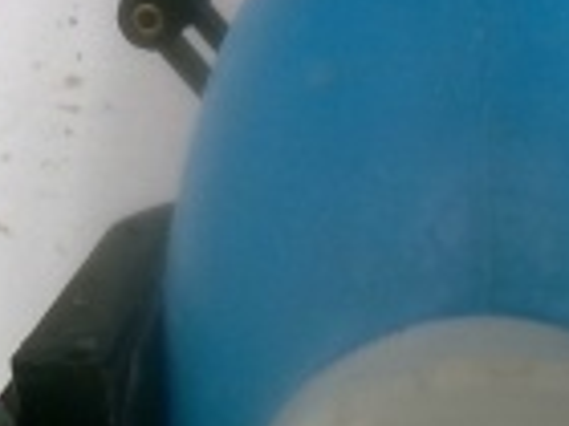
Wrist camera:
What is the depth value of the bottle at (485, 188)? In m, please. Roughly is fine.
0.06 m.
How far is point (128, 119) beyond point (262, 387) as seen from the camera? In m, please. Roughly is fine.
0.28 m.
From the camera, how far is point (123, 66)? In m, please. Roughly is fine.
0.34 m.
